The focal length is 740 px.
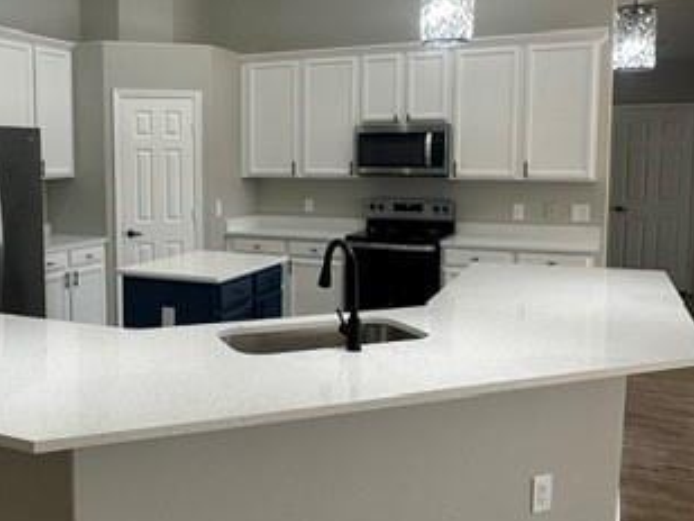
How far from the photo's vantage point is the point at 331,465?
2.26m

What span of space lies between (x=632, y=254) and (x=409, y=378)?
7.39 meters

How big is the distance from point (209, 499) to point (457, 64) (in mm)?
4185

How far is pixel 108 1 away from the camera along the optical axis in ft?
17.9

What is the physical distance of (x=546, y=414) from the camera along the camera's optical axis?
104 inches

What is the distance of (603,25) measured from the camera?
17.9 feet

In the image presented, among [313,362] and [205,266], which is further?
[205,266]

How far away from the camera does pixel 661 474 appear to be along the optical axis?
12.7 feet

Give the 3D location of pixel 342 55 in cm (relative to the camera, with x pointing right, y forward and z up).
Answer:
(-5, 577, 162)

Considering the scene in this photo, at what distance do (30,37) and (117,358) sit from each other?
11.0 ft

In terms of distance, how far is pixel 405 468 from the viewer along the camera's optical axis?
238 cm

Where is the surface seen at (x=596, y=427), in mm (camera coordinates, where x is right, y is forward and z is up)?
(838, 2746, -567)

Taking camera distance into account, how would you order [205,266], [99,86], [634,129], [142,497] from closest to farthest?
1. [142,497]
2. [205,266]
3. [99,86]
4. [634,129]

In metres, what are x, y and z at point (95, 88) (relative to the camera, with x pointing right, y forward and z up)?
(-1.85, 5.19, 1.27)

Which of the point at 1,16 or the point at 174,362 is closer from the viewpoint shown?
the point at 174,362

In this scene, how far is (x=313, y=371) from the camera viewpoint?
2.17m

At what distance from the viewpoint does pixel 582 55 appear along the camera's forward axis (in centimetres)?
530

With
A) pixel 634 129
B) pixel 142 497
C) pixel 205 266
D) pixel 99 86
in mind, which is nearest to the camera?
pixel 142 497

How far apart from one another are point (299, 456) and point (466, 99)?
3909mm

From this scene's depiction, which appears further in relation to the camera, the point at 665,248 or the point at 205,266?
the point at 665,248

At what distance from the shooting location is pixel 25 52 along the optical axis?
4.68 metres

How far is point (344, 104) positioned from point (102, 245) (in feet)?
7.12

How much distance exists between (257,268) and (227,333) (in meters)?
1.66
